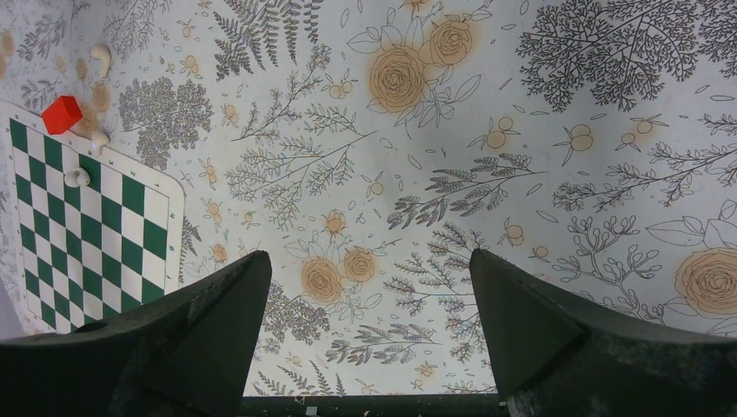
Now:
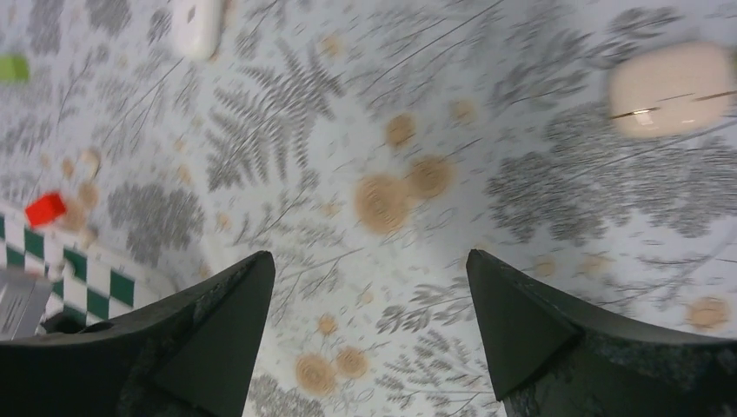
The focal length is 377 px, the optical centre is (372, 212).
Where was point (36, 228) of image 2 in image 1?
[54, 138]
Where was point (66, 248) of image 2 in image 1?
[81, 156]
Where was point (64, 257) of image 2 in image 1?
[80, 166]
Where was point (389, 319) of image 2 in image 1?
[402, 212]
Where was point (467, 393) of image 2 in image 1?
hidden
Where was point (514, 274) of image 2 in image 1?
on the gripper
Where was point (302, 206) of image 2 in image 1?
[312, 88]
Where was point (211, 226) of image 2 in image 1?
[218, 119]
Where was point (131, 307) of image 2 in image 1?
[142, 216]
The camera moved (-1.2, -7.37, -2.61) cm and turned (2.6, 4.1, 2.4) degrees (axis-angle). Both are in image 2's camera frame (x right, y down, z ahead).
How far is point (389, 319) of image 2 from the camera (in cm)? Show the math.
Same point in image 1: (402, 212)
Lens distortion: small
With the camera's turn undone = (402, 212) rotated by (-2.6, -4.1, -2.4) degrees = (375, 228)
Disparity in y = 228 - 319 = -91 px
Pixels from centre = 228 - 212 = 16 px
Depth = (focal length · move down - pixels from centre · move ahead) / disparity = (377 · (-7.37) - 16 · (-2.61)) / (-91) = (-2778.49 - (-41.76)) / (-91) = -2736.73 / (-91) = 30.1 cm
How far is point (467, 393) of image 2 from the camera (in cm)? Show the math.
Same point in image 1: hidden, so can't triangulate
Depth by eye ≈ 28.9 cm
